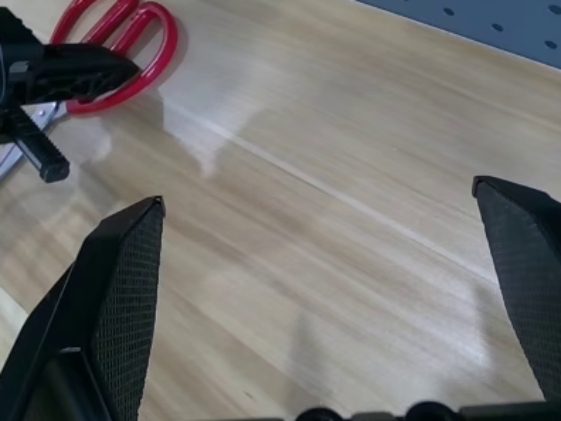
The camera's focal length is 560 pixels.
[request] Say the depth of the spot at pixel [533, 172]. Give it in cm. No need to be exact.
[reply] approx. 23 centimeters
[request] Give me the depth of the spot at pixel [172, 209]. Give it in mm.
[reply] approx. 284 millimeters
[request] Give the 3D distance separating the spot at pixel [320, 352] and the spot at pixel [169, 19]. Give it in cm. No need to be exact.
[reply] approx. 20 centimeters
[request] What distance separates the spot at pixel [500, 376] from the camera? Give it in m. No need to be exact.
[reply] approx. 0.21 meters
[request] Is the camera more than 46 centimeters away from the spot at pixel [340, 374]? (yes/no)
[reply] no
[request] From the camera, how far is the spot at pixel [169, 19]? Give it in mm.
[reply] approx. 316 millimeters
